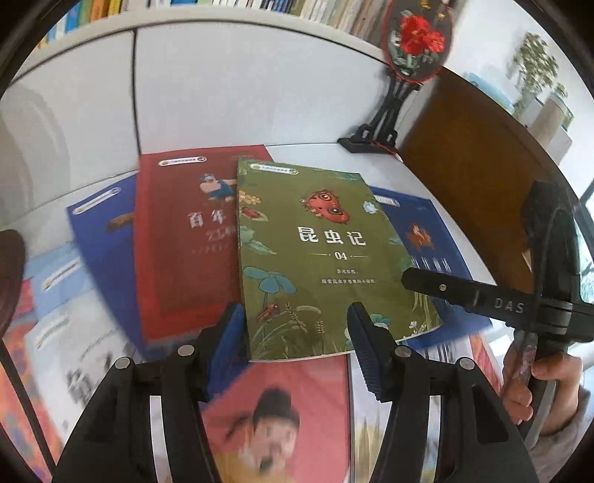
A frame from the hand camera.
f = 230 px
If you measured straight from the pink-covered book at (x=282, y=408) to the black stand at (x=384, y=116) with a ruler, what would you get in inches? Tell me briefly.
Approximately 18 in.
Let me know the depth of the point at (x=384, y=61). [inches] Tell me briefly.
The point at (x=384, y=61) sits about 10 in away.
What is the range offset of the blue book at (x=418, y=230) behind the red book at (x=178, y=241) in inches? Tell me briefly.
My estimate is 4 in.
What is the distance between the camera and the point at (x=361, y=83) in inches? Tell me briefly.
Estimated at 11 in.
